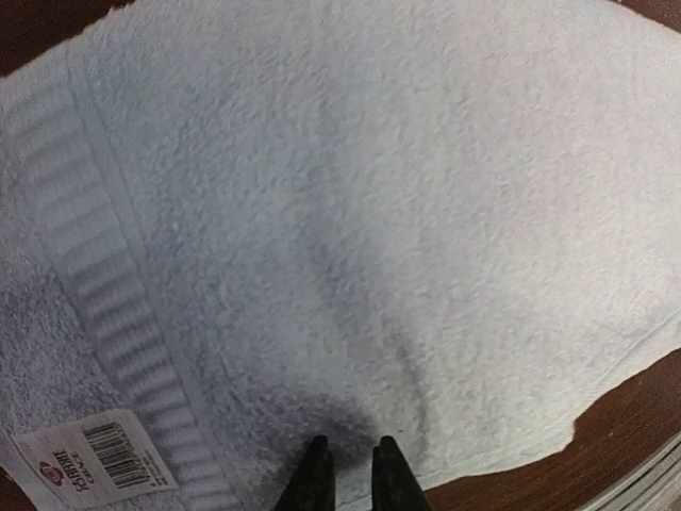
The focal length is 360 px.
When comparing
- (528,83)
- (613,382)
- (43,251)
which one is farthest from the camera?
(613,382)

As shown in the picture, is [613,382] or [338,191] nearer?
[338,191]

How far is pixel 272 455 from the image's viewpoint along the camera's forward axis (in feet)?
0.30

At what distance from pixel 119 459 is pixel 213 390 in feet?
0.13

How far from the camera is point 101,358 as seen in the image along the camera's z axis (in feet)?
0.24

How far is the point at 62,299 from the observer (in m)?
0.07

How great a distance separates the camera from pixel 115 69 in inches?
2.51

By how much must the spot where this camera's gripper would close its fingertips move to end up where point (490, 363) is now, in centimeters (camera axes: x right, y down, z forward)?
(4.3, -2.3, 1.0)

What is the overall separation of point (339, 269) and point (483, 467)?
0.322 ft

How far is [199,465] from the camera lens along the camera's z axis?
8.5cm

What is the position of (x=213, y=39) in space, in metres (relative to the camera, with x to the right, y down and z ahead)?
(-0.032, -0.053, 0.069)

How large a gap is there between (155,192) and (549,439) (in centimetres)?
16.5

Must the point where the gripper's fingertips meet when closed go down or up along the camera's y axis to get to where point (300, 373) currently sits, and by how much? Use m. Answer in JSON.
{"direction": "up", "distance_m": 0.026}

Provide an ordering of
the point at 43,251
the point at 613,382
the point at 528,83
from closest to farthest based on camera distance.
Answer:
the point at 43,251 < the point at 528,83 < the point at 613,382

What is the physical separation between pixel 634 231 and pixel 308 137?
5.14 inches

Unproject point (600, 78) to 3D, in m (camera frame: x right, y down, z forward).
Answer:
(0.094, -0.070, 0.098)

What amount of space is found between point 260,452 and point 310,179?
0.07 meters

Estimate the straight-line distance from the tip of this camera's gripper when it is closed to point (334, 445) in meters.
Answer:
0.006

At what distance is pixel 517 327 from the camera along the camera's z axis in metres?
0.10

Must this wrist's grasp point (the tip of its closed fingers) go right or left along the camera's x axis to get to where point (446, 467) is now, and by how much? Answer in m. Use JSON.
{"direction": "right", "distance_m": 0.033}

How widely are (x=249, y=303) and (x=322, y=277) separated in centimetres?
1.8

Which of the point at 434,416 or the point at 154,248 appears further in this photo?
the point at 434,416

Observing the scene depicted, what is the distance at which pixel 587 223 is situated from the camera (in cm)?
10.4

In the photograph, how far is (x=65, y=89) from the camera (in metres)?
0.06

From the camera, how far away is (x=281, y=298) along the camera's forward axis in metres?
0.08

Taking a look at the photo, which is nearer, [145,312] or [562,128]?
[145,312]

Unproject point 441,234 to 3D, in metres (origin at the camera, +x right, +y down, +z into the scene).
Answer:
(0.024, -0.008, 0.090)
